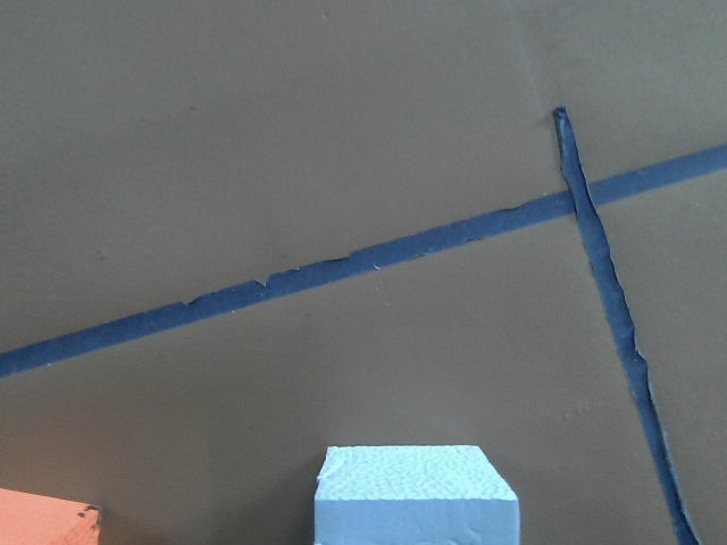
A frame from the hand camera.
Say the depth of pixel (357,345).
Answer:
21.2 centimeters
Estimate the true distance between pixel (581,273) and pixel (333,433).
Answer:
11.8 centimeters
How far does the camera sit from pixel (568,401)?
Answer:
21.0 centimeters
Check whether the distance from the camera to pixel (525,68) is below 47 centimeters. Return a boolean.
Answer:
True
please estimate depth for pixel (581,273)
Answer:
21.3 centimeters
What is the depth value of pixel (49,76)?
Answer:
22.0 centimeters
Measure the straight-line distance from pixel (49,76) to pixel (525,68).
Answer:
19.8 centimeters
